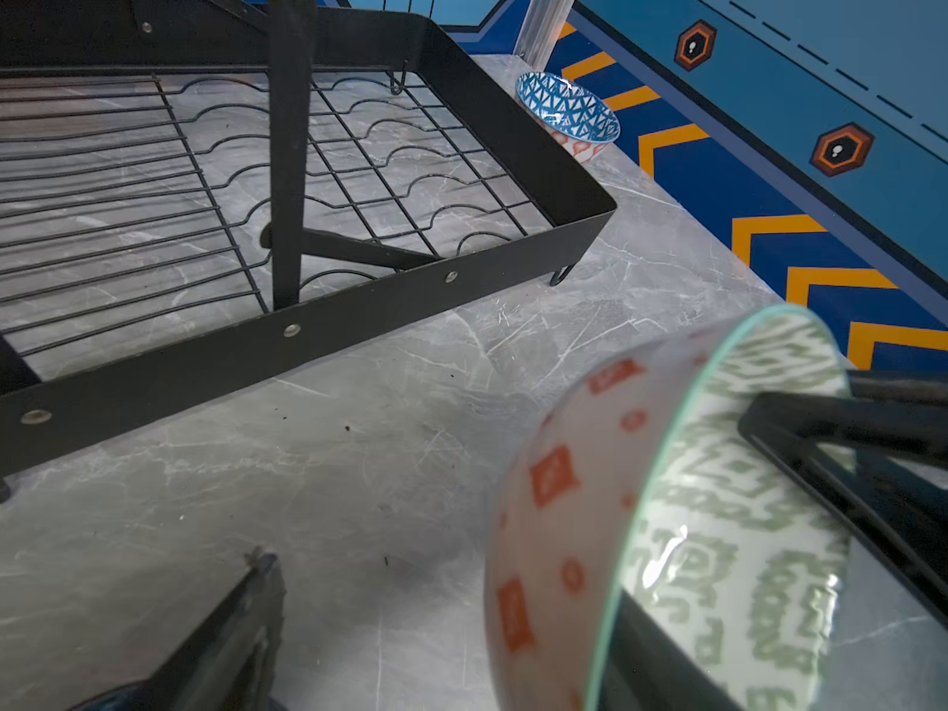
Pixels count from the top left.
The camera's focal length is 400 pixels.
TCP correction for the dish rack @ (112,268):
left 18.9 cm and up 2.0 cm
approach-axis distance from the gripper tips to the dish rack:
17.8 cm
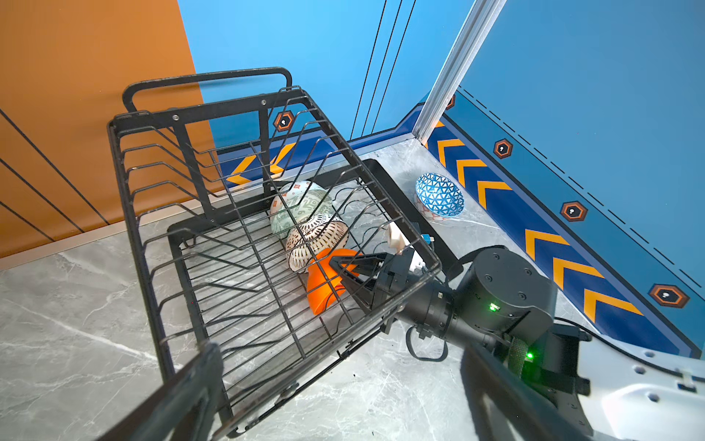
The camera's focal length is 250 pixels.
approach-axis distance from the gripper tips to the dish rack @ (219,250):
30.4 cm
